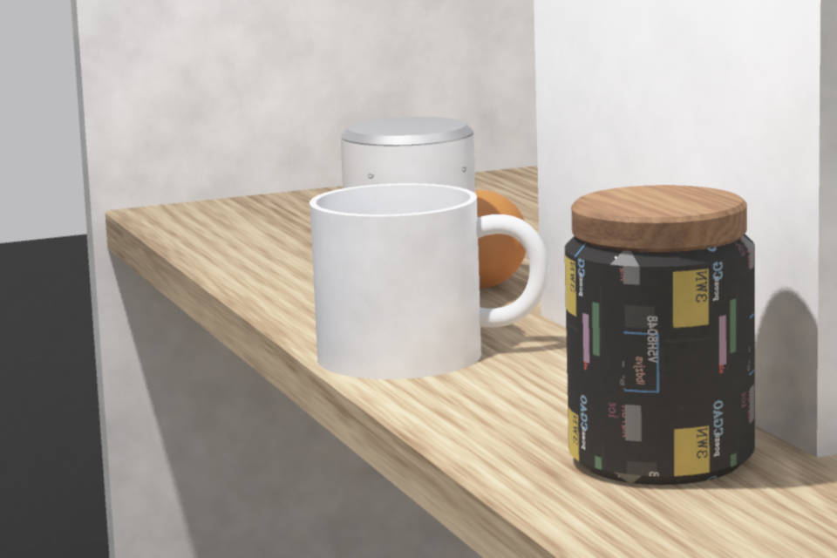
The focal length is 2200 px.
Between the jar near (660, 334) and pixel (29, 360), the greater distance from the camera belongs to pixel (29, 360).
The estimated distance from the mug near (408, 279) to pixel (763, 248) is 198 millimetres.
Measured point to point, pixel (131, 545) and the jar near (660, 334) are 809 millimetres apart.
